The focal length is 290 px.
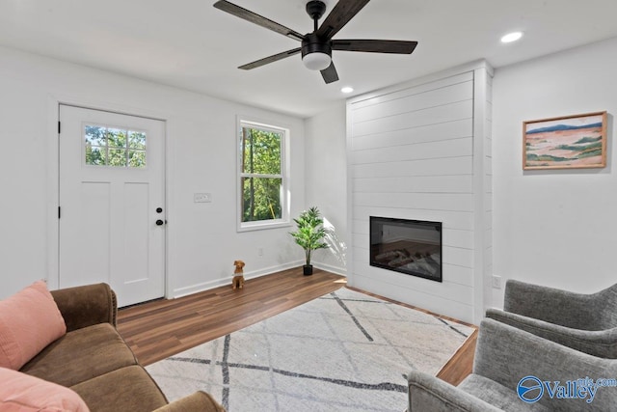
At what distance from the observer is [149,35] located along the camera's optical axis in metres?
2.30

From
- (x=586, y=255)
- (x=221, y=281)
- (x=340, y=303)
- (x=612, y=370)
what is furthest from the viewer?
(x=221, y=281)

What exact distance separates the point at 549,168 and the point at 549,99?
24.1 inches

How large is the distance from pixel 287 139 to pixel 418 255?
2.70 meters

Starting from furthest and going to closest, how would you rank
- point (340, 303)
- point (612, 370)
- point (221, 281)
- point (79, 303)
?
point (221, 281)
point (340, 303)
point (79, 303)
point (612, 370)

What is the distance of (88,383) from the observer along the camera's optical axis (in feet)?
4.00

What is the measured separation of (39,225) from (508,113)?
177 inches

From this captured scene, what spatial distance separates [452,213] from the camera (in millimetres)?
2957

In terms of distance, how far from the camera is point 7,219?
8.23 ft

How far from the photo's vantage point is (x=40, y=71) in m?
2.64

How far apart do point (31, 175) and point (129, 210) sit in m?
0.85

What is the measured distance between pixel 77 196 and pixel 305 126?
326 cm

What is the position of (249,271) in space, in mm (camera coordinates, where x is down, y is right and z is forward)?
(947, -857, 4242)

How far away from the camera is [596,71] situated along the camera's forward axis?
95.1 inches

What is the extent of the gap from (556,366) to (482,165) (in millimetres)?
1977

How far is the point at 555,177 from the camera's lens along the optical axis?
8.52ft

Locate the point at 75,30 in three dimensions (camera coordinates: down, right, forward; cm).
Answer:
(-133, -177, 223)

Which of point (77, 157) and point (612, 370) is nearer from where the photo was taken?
point (612, 370)

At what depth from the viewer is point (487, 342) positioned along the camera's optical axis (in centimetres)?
139

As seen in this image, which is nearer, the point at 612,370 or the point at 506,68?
the point at 612,370

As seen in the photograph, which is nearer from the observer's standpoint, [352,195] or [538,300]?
[538,300]

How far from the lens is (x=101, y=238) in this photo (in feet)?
9.95

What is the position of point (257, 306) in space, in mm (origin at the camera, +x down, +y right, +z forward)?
(1107, -559, 3240)
